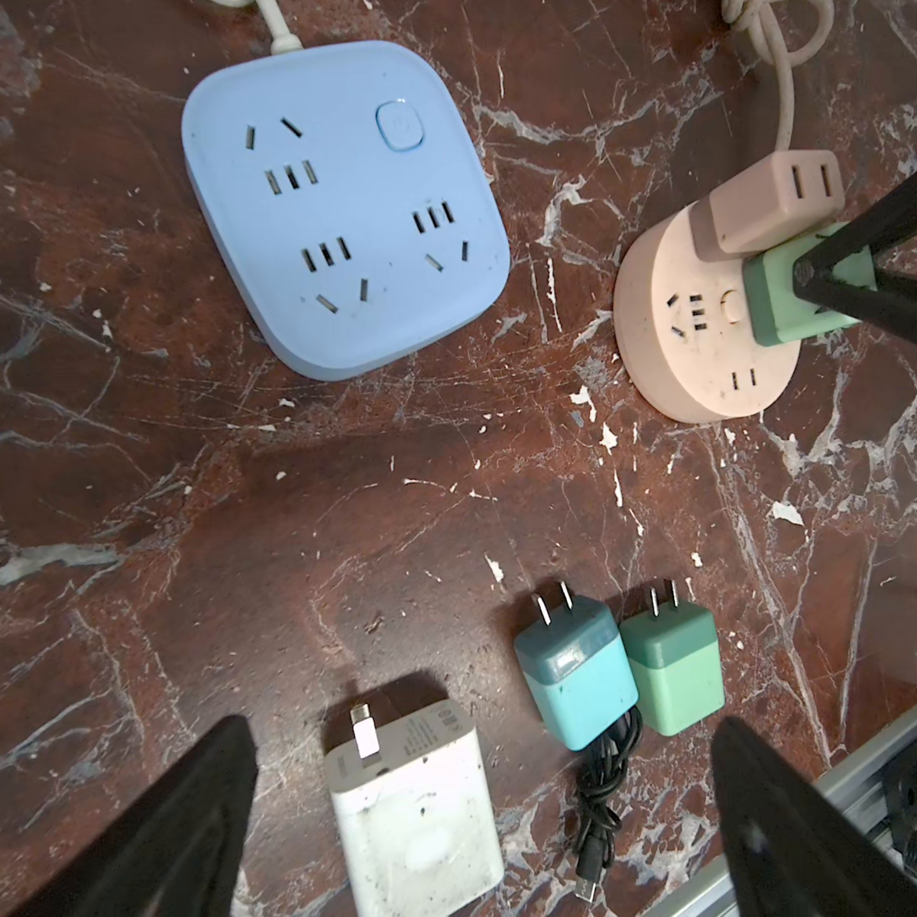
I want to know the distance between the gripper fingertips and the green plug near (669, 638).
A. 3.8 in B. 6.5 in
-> B
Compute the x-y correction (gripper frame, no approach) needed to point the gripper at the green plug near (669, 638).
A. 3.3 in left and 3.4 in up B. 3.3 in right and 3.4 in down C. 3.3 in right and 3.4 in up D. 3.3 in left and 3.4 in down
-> B
